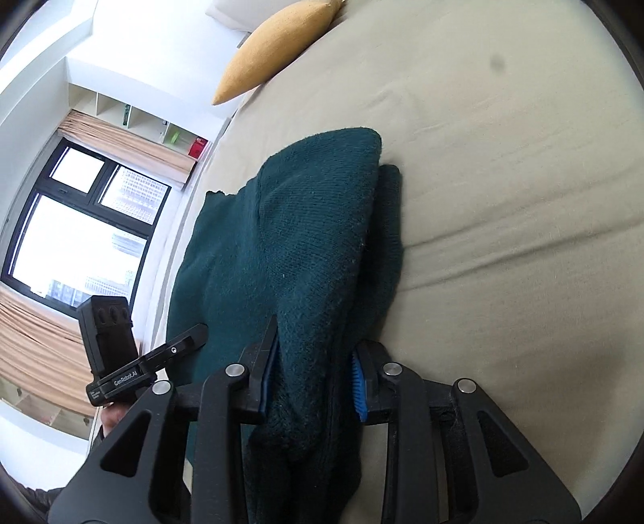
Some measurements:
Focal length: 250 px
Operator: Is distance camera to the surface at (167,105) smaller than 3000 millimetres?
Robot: Yes
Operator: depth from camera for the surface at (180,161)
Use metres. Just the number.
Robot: 2.32
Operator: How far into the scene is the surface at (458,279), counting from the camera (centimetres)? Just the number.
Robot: 7
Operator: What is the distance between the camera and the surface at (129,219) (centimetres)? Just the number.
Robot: 217
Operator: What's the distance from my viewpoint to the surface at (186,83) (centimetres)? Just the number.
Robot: 161
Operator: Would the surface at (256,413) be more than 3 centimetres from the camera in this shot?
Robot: Yes
